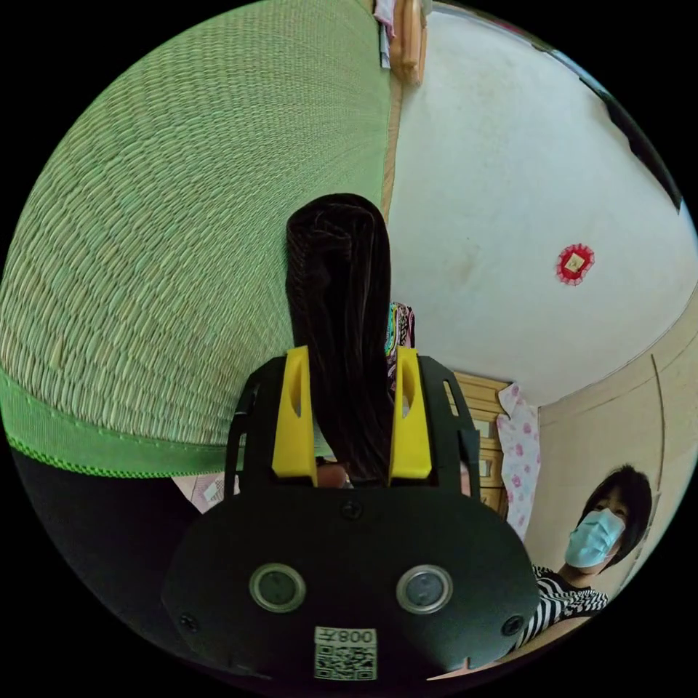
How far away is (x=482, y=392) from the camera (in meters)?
1.918

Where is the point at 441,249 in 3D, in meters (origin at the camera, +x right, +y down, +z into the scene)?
(0.476, -0.572, 0.931)

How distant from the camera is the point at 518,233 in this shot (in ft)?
2.212

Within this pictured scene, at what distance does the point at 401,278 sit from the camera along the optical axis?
46.81 inches

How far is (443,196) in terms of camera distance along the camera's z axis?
685 mm

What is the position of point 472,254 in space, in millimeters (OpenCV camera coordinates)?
(637, -545, 888)

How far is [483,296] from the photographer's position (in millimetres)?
1100

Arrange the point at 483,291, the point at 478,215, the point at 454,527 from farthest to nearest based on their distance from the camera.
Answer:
1. the point at 483,291
2. the point at 478,215
3. the point at 454,527

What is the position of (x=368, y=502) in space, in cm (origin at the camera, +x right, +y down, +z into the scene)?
(0.5, 4.1, 4.8)

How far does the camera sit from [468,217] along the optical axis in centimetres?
72.4

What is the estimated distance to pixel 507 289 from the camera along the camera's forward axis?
38.78 inches

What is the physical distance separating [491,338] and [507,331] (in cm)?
15.5

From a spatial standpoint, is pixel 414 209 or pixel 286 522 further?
pixel 414 209

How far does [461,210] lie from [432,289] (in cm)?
53.7

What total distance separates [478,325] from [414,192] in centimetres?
103.7

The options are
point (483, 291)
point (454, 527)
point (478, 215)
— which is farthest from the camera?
point (483, 291)

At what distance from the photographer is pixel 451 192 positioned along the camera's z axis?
653 millimetres

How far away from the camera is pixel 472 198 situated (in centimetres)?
63.4

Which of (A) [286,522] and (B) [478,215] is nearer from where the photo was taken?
(A) [286,522]

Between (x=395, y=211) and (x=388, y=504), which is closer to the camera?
(x=388, y=504)

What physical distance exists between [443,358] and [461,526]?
2.046m

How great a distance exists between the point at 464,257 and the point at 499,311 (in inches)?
20.14

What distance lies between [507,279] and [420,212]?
636mm
